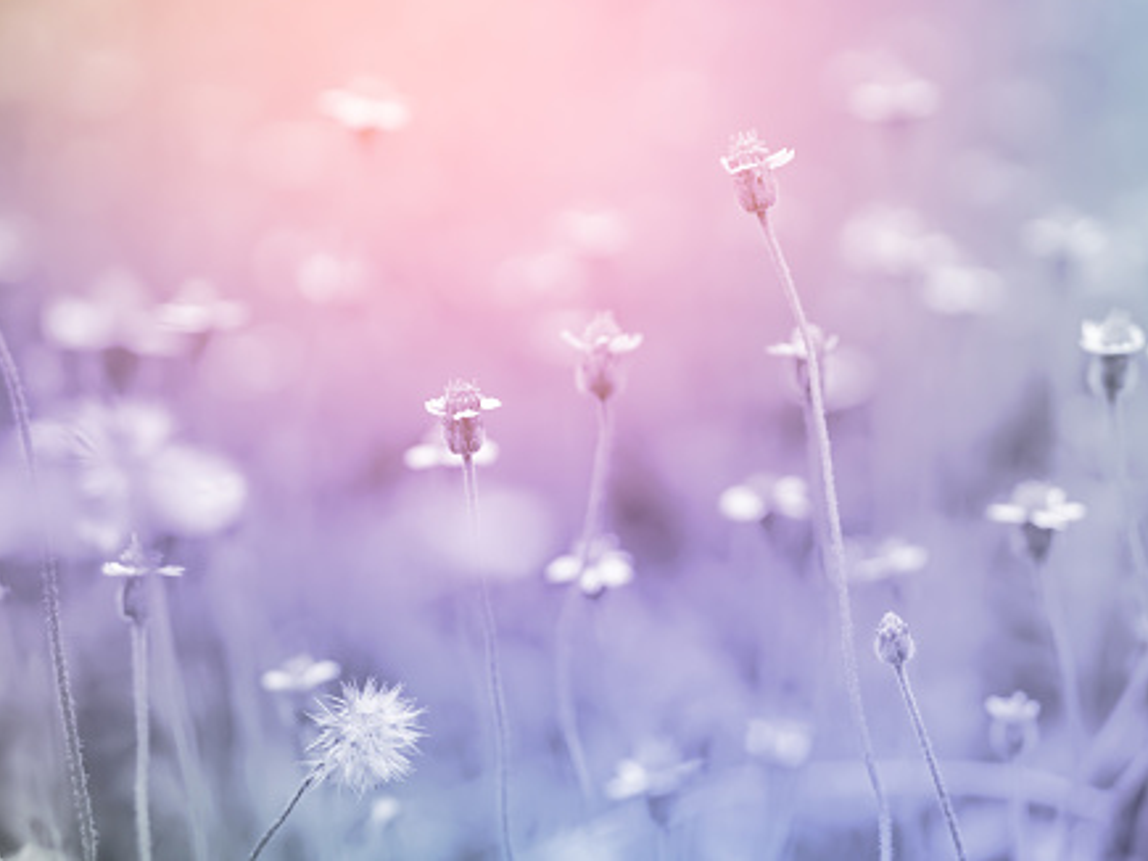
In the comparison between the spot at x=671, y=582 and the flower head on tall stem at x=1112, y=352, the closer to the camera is the flower head on tall stem at x=1112, y=352.
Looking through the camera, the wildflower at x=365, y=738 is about 32.4 cm away.
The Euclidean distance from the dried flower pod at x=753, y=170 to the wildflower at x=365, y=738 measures 11.9 cm.
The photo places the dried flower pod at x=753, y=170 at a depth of 31.6 cm.
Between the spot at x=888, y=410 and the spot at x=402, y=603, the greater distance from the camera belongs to the spot at x=888, y=410.
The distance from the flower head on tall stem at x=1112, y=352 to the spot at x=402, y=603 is 15.8 cm.
